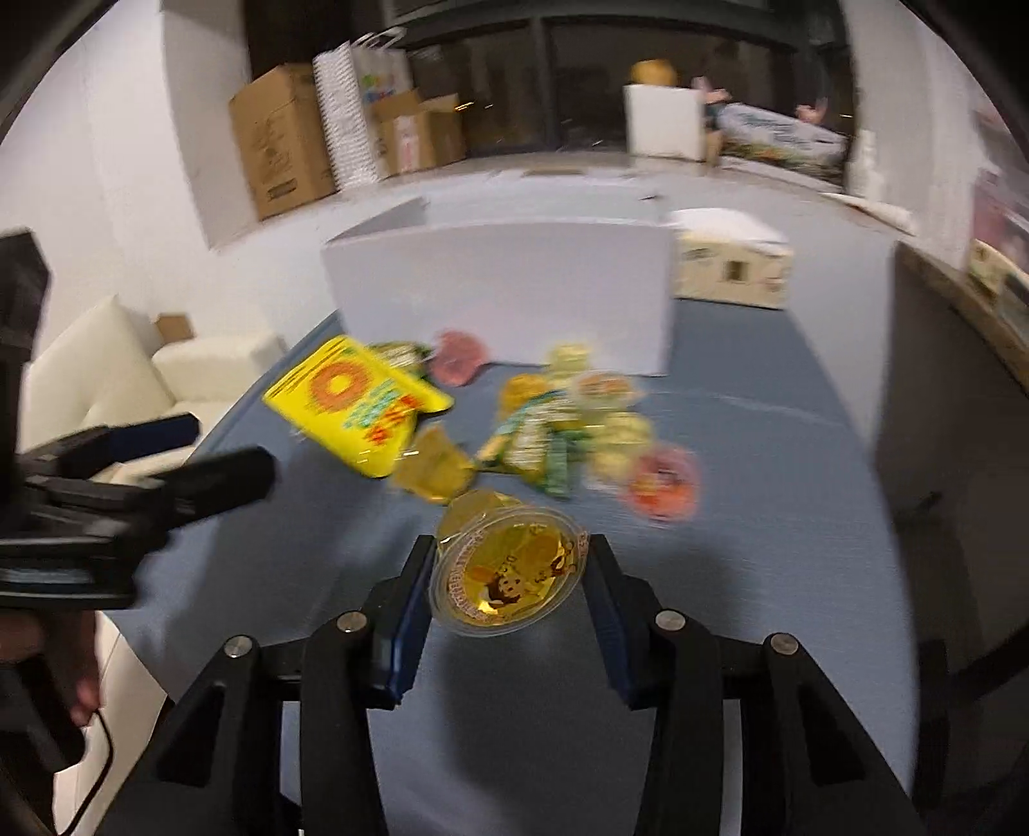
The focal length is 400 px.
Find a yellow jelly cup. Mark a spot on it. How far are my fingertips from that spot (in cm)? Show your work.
Where the fingertips would meet: at (510, 553), depth ≈ 12.9 cm
Yellow jelly cup: at (509, 579), depth ≈ 10.4 cm
Forward = object depth − fingertip depth = 10.4 − 12.9 = -2.5 cm
Right of the fingertips ≈ -0.1 cm
Down from the fingertips ≈ 0.0 cm
Total distance = √(forward² + right² + down²) = √((-2.5)² + (-0.1)² + 0.0²) = 2.5 cm
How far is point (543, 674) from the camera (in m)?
0.15
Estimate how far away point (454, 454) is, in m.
0.22
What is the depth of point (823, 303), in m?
0.45
